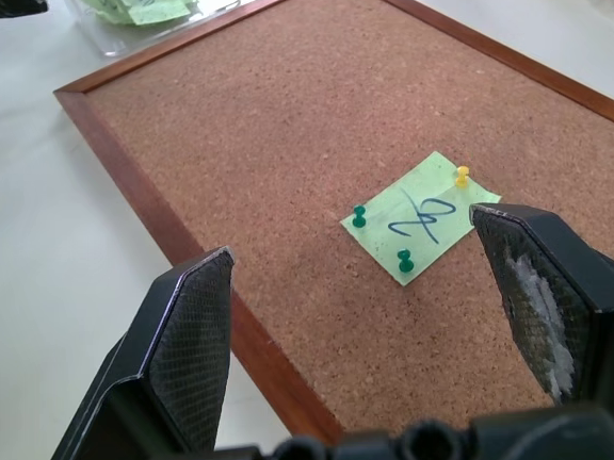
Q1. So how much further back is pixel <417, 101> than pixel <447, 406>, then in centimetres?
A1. The gap is 11.5 cm.

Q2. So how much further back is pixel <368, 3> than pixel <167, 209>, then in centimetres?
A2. The gap is 13.3 cm.

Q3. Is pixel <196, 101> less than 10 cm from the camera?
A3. No

